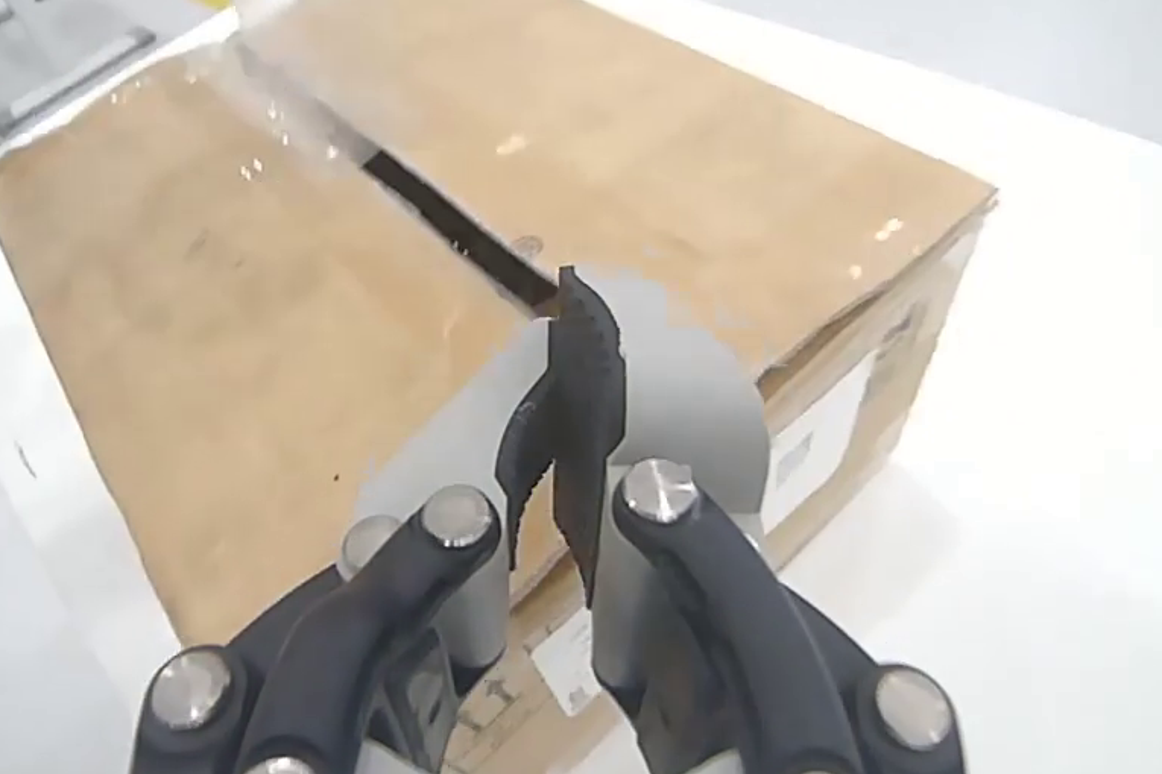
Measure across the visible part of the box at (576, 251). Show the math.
True size ≈ 29.9 cm
Endpoints: (38, 331), (991, 191)
Size in pixels = √((991 − 38)² + (331 − 191)²) = 963 px
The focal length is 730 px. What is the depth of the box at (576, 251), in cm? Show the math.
Depth = focal length × true size ÷ size in pixels = 730 × 29.9 ÷ 963 = 22.7 cm
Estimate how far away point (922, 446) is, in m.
0.334
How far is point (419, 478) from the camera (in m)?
0.095
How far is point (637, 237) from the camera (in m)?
0.213
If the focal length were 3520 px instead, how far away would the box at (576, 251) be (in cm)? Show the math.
Depth = focal length × true size ÷ size in pixels = 3520 × 29.9 ÷ 963 = 109.3 cm
